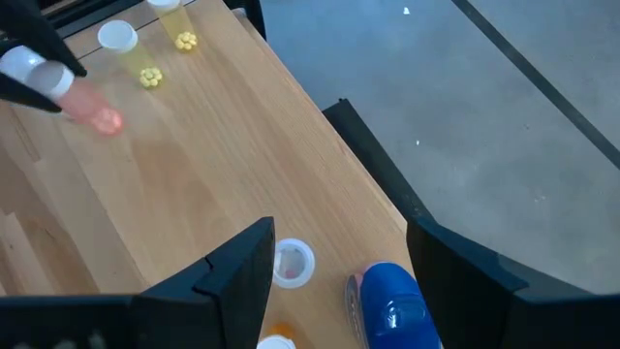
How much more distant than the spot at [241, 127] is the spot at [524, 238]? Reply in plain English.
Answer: The spot at [524, 238] sits 102.3 centimeters further back.
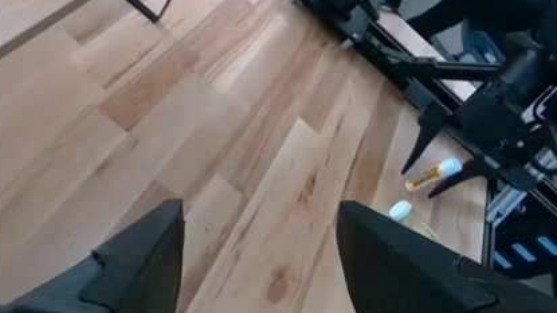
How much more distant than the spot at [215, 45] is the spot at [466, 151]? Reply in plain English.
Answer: The spot at [466, 151] sits 21.8 centimeters further back.
